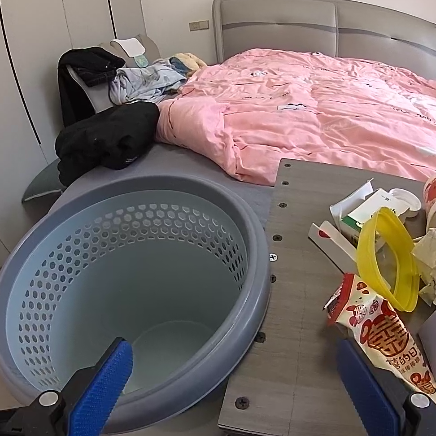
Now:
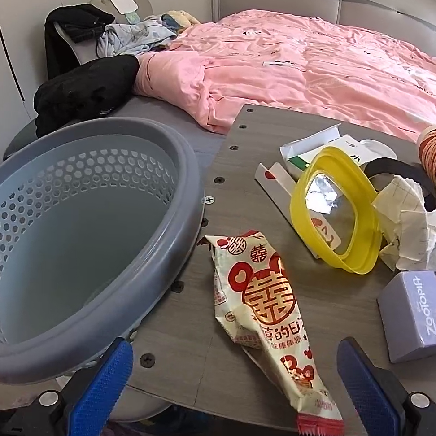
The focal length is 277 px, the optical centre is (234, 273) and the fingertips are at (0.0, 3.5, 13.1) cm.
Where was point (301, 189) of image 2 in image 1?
[366, 248]
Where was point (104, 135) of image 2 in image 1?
[153, 190]
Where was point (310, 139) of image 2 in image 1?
[352, 197]
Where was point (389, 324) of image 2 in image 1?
[431, 351]
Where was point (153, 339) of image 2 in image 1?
[245, 384]
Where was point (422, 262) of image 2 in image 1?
out of view
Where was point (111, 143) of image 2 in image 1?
[160, 198]
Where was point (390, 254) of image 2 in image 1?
[428, 293]
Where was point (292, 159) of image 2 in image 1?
[343, 219]
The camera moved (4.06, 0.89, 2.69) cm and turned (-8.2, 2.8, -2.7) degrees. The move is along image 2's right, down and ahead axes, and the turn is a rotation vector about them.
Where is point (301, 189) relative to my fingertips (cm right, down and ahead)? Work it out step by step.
Same point in image 1: (366, 248)
Lens distortion: too large to triangulate
Estimated depth: about 13.7 cm
Right of the camera: about 3.5 cm
Down from the camera: about -4.4 cm
From the fingertips = (right, down, depth) - fingertips = (3.5, -4.4, 13.7) - (0.0, 3.5, 13.1) = (3.5, -7.9, 0.6) cm
Would the fingertips close on that exact spot? no
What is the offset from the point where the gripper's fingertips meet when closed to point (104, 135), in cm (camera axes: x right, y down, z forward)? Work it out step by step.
Same point in image 1: (153, 190)
Lens distortion: too large to triangulate
Estimated depth: about 24.5 cm
Right of the camera: about -13.9 cm
Down from the camera: about -14.8 cm
From the fingertips = (right, down, depth) - fingertips = (-13.9, -14.8, 24.5) - (0.0, 3.5, 13.1) = (-13.9, -18.3, 11.4) cm
Would the fingertips close on that exact spot? no
